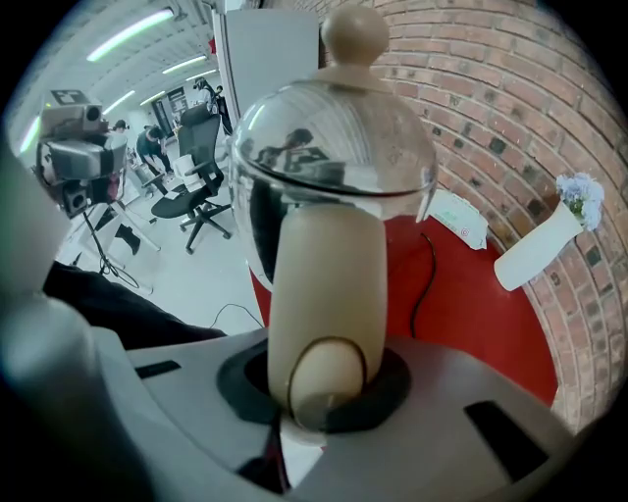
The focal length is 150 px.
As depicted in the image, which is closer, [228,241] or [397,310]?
[397,310]

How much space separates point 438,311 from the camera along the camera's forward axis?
199 millimetres

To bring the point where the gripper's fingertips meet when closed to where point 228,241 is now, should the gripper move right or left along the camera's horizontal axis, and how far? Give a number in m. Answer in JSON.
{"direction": "left", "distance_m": 0.775}

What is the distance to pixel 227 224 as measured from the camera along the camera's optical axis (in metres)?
1.321

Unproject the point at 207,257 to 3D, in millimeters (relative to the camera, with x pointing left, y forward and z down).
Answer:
(945, 1125, 86)

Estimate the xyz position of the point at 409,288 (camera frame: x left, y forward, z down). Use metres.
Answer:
(-0.162, 0.225, 0.071)

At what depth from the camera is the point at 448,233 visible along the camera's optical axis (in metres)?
0.293

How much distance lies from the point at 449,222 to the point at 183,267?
173.2cm

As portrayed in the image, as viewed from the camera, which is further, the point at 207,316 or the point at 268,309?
the point at 207,316

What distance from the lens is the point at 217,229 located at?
128.3cm

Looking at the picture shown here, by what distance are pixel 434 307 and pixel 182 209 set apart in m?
1.315

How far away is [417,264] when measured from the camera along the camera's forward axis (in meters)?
0.250

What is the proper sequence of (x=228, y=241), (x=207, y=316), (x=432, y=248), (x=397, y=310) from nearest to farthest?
(x=397, y=310), (x=432, y=248), (x=207, y=316), (x=228, y=241)

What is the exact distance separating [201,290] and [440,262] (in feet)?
4.566

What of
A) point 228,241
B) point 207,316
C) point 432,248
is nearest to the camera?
point 432,248

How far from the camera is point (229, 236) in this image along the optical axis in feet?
4.030

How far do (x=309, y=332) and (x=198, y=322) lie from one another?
127.0 cm

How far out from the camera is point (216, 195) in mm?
1013

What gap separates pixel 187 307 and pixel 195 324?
163 millimetres

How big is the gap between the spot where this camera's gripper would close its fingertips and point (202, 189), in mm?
1239

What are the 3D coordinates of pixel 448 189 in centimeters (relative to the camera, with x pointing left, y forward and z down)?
(-44.2, 37.2, -19.2)

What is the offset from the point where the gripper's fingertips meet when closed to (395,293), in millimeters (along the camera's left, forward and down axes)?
(-140, 114, 23)

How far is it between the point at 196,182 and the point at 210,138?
1.359ft

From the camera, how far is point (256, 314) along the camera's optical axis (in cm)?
89.7

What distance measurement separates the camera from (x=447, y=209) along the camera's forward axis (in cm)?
28.9

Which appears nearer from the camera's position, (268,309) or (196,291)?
(268,309)

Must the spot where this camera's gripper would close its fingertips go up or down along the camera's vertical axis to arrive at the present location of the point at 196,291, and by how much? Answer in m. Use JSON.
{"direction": "down", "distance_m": 0.298}
